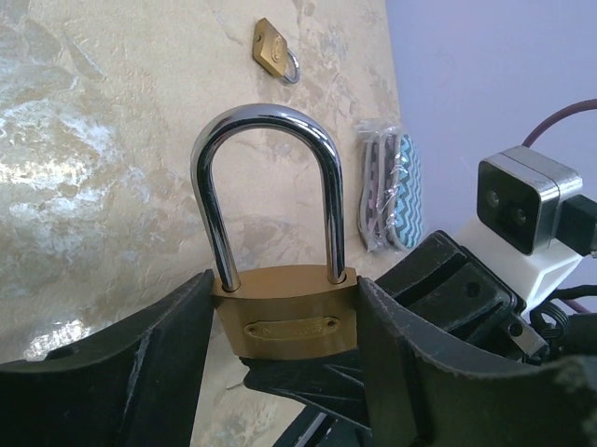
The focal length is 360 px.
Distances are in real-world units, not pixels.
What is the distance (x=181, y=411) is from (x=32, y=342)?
0.089 meters

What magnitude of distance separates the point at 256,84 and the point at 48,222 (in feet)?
0.622

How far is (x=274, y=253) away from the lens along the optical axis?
0.981 ft

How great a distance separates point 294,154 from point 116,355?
27.8cm

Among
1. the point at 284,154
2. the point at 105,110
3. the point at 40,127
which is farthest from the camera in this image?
the point at 284,154

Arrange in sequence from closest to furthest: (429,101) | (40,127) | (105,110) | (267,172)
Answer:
(40,127), (105,110), (267,172), (429,101)

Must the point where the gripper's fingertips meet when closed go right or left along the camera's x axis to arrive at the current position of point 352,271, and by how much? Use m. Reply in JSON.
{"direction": "right", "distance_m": 0.027}

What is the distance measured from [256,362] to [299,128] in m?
0.110

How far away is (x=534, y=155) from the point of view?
0.575 feet

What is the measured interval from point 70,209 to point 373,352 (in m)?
0.150

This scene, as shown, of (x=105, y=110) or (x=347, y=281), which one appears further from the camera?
(x=105, y=110)

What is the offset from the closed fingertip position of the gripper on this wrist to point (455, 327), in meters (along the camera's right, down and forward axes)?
(0.077, 0.021, 0.015)

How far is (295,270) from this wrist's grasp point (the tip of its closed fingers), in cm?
0.8

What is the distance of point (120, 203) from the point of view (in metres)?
0.191

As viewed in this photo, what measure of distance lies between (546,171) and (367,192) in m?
0.283

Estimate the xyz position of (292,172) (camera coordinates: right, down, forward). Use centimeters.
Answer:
(-1.1, -4.9, 33.0)

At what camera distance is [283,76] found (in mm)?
317

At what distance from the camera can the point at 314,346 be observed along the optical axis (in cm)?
14.4

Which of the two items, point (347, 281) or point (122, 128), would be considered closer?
point (347, 281)

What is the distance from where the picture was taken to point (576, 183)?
159 millimetres

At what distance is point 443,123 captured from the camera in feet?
2.071

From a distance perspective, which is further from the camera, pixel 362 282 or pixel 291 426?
pixel 291 426

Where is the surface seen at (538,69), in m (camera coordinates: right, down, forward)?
(0.358, -0.240, 0.550)

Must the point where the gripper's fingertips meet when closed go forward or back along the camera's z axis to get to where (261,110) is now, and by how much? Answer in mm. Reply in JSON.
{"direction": "back", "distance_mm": 47}

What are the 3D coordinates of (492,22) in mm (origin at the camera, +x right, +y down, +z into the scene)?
(297, -321, 566)

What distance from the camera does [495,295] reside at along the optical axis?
160mm

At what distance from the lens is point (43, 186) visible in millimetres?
161
